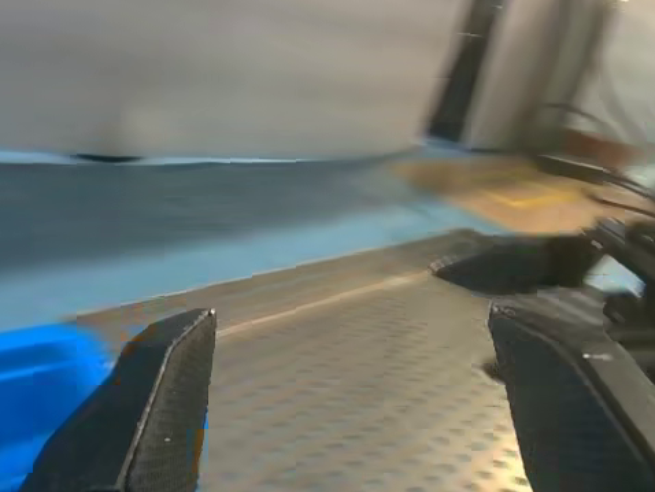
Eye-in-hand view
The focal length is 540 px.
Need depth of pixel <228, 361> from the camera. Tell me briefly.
I'd say 34.3 centimetres.
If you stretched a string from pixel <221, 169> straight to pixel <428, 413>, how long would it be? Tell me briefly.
About 48.6 centimetres apart.
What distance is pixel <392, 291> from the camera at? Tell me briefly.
It's about 47.3 centimetres away.
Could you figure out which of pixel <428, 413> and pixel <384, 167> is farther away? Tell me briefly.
That would be pixel <384, 167>.
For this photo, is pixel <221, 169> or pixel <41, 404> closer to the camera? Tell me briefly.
I'd say pixel <41, 404>.
